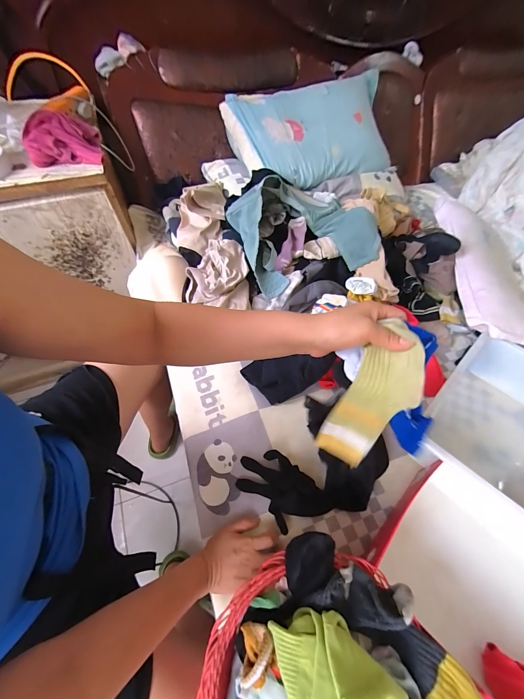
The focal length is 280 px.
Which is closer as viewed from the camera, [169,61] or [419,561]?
[419,561]

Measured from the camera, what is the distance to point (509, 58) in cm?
107.2

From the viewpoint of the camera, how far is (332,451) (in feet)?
1.138

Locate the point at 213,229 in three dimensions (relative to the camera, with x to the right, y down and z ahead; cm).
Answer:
(-12.2, -29.9, 77.1)

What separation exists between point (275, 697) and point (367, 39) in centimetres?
155.9

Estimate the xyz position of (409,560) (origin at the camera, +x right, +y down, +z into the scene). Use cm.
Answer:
(26.1, 37.6, 45.2)

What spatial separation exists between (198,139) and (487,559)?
1.217m

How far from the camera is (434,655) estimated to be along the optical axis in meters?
0.294

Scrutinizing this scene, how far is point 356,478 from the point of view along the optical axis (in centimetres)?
48.0

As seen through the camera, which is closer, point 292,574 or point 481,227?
point 292,574

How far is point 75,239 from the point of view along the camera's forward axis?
757 mm

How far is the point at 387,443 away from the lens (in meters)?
0.563

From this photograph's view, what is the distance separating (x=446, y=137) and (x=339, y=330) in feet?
4.056

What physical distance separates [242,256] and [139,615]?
65.4 centimetres

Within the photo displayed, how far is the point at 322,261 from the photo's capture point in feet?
2.264

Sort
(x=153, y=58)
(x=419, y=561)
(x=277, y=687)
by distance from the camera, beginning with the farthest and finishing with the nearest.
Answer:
(x=153, y=58)
(x=419, y=561)
(x=277, y=687)

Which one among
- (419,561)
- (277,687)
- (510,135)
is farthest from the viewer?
(510,135)

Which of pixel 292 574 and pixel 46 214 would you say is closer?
pixel 292 574

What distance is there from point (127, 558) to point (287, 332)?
1.500 feet

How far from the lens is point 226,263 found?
660 mm

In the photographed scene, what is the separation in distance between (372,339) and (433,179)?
123.9 cm

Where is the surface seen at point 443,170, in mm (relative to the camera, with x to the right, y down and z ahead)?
(714, -686, 1146)

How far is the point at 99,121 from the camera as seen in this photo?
0.824m
